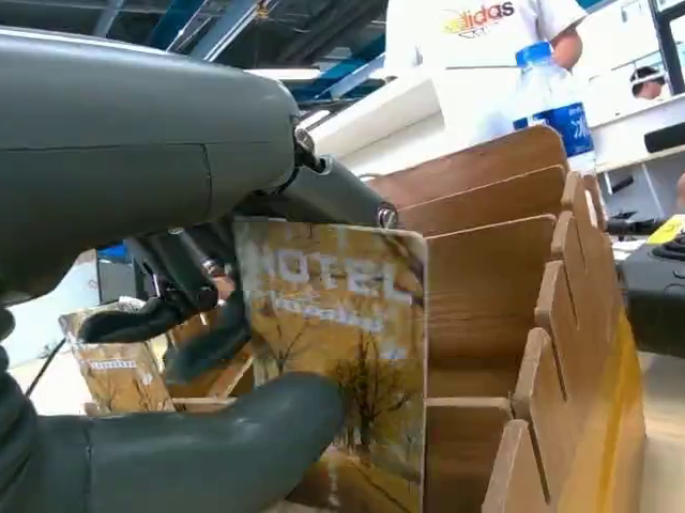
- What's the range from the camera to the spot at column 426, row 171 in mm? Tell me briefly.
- 265 mm from the camera.
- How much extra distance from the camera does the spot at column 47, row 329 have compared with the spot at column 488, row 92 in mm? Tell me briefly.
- Around 874 mm, I think.
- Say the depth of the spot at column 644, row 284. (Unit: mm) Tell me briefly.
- The depth is 215 mm.
